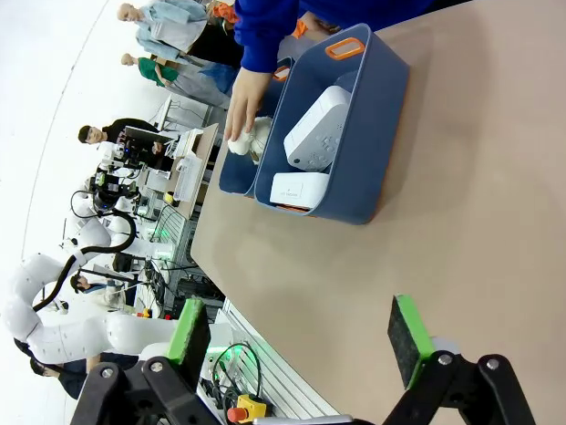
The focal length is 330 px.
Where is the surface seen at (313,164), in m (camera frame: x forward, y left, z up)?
(0.513, -0.048, 0.075)

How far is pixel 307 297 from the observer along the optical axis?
50.6cm

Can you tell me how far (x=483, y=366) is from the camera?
0.276 ft

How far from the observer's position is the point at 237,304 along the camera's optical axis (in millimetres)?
710

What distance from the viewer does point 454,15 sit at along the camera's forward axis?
0.371 m

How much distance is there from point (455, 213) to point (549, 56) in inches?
8.45

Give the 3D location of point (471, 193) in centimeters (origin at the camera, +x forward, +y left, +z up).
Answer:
(31.2, -19.9, 2.0)

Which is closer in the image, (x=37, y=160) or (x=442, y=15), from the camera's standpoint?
(x=442, y=15)

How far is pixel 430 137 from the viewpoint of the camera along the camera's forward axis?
37.6 centimetres

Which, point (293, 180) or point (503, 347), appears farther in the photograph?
point (293, 180)

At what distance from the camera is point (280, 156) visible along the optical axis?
55.1 cm

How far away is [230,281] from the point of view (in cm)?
77.3

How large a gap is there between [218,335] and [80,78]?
463.5 centimetres

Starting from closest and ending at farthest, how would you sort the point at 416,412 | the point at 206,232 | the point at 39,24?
the point at 416,412, the point at 206,232, the point at 39,24

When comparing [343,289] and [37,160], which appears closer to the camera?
[343,289]

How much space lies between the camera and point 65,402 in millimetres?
3276

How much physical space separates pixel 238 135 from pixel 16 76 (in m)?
5.036

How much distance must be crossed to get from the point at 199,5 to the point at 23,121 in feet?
11.049

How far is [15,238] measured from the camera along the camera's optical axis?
3.486m

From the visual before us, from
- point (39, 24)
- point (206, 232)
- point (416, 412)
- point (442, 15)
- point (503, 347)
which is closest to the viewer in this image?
point (416, 412)

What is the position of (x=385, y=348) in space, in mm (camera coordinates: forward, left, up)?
(351, -120, -158)

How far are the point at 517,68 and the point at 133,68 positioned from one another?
202.61 inches

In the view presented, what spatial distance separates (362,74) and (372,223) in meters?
0.193
